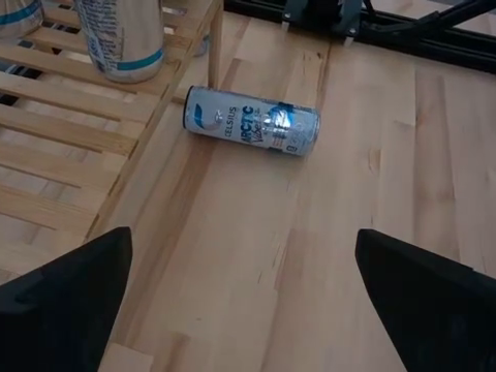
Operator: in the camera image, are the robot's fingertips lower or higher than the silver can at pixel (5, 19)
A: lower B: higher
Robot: A
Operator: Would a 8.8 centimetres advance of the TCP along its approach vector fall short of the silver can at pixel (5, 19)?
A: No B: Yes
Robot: B
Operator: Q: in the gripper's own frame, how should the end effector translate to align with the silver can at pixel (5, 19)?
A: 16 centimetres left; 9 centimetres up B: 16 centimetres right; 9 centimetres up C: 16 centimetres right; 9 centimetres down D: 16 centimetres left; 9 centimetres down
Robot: A
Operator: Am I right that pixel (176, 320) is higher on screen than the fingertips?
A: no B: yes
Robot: A
